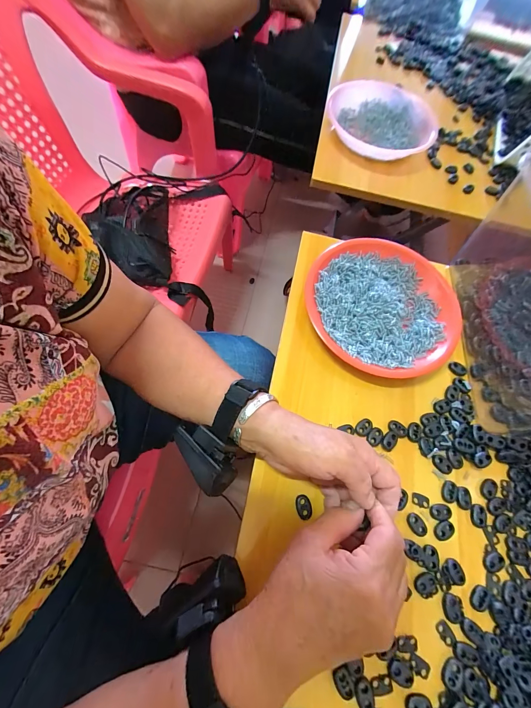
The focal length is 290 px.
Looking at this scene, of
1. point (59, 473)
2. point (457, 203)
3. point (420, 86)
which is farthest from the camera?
point (420, 86)

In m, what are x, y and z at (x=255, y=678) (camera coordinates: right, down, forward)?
(-0.006, 0.204, 0.183)

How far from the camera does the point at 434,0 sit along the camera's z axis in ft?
2.19

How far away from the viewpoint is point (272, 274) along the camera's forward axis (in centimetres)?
100.9

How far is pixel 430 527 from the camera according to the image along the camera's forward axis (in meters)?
0.29

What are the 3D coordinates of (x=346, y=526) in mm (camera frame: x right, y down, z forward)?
(63, 135, 228)

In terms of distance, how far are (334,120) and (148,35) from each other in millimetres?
391

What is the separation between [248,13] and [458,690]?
990mm

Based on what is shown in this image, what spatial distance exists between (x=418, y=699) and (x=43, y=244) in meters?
0.45

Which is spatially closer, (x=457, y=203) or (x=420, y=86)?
(x=457, y=203)

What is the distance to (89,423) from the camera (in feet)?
0.79

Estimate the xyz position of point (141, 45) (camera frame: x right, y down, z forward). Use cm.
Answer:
(-24.1, -60.0, 56.6)

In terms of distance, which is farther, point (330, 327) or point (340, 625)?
point (330, 327)

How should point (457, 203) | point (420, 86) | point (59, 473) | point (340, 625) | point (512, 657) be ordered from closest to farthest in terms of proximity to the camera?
point (340, 625) → point (59, 473) → point (512, 657) → point (457, 203) → point (420, 86)

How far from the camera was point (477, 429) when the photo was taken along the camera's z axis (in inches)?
12.84

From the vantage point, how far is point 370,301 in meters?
0.37

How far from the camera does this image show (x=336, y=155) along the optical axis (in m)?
0.50

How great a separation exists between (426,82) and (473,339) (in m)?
0.60

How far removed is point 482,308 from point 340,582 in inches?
14.79

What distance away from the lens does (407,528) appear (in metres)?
0.29

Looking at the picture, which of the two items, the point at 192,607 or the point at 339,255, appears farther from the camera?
the point at 339,255

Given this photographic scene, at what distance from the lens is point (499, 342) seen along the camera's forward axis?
1.216ft

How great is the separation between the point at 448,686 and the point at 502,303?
1.339 ft
